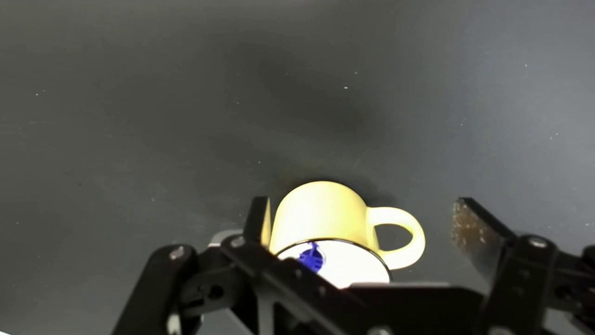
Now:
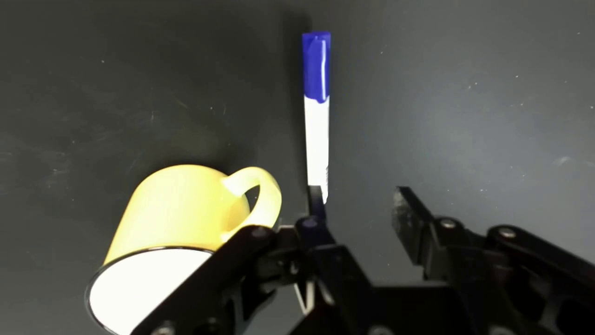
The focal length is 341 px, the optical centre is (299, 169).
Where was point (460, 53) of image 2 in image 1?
[535, 112]
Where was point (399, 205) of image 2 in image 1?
on the gripper
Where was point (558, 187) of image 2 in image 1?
out of view
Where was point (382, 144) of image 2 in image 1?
[474, 193]
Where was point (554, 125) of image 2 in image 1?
out of view
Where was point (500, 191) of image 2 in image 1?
out of view
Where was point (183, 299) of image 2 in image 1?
on the gripper
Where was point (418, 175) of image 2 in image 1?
[515, 215]
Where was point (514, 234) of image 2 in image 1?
on the gripper
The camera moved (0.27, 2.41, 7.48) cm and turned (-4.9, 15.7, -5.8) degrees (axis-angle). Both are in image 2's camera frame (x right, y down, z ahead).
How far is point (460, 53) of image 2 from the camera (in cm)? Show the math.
In image 1: (535, 112)
Lens distortion: small
With the camera's turn undone = (535, 112) rotated by (4.9, -15.7, 5.8) degrees = (424, 108)
Shift in y = 108 − 53 = 55 px
Pixels from centre = 108 − 169 = -61 px
Depth = (focal length × move down − pixels from centre × move ahead) / shift = (341 × 2.41 − (-61) × 7.48) / 55 = (821.81 − (-456.28)) / 55 = 1278.09 / 55 = 23.2 cm
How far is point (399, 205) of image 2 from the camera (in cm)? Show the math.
In image 1: it moves with the camera, so can't triangulate
Depth ≈ 16.2 cm
